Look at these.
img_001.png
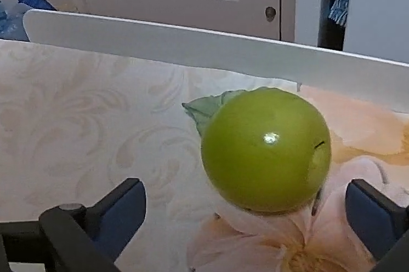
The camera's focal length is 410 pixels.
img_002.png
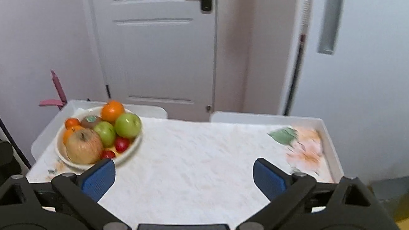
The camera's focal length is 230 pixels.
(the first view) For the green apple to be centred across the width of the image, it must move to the left.
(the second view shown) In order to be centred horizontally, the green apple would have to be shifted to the right.
